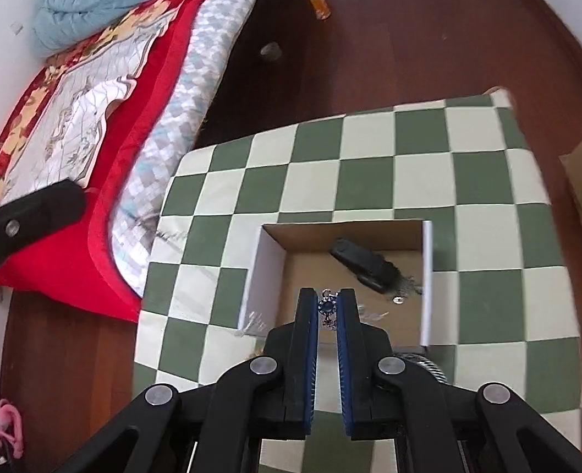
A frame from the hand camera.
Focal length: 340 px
Q: At what distance from the camera does point <515, 18> appear?
A: Approximately 975 mm.
Q: Say how far point <199, 319> is from point <476, 32>.
A: Approximately 1381 mm.
Q: Need to know if point <114, 40> is further from the camera than point <199, 319>. True or false?
A: True.
Q: At what distance from the camera does point <297, 270> appear?
A: Approximately 405 mm.
Q: Kindly provide the distance between point <442, 53> and point <78, 399>.
A: Approximately 1912 mm.
Q: Range to point <78, 399>?
A: Approximately 1014 mm.
Q: Estimate the camera's range to point <476, 32>.
A: Approximately 1020 mm.
